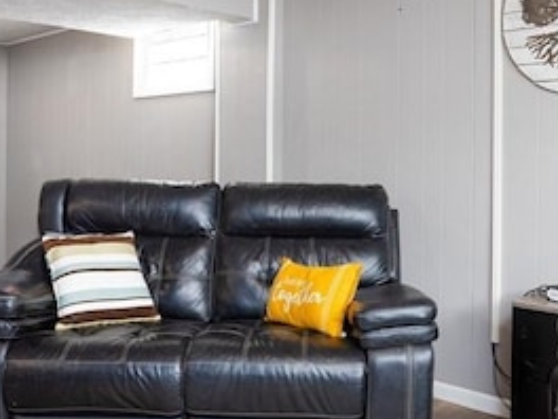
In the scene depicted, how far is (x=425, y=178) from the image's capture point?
335 cm

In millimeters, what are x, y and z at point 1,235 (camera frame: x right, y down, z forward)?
(-2644, 237, 6521)

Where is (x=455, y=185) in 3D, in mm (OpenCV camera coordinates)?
(880, -124, 3236)

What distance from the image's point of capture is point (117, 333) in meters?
2.61

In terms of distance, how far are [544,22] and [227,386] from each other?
2.04 meters

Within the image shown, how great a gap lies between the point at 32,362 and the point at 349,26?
2.33 meters

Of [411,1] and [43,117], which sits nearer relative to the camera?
[411,1]

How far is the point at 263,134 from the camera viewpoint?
3.98m

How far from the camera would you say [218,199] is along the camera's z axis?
3.20m

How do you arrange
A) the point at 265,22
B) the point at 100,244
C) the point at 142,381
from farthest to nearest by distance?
the point at 265,22
the point at 100,244
the point at 142,381

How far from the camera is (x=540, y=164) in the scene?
2932mm

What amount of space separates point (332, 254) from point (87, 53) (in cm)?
344

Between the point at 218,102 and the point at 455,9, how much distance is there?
168cm

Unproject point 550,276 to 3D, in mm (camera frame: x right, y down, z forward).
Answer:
(1218, 294, 2922)

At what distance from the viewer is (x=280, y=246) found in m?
3.06

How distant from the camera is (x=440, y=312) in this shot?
3344 mm

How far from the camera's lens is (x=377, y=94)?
3.52m

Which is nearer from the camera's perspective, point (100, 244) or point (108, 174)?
point (100, 244)

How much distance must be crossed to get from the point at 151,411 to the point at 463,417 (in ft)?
4.94

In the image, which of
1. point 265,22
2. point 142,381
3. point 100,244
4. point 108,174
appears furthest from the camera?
point 108,174

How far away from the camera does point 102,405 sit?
96.0 inches

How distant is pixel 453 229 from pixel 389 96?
0.78 metres

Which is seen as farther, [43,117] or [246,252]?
[43,117]
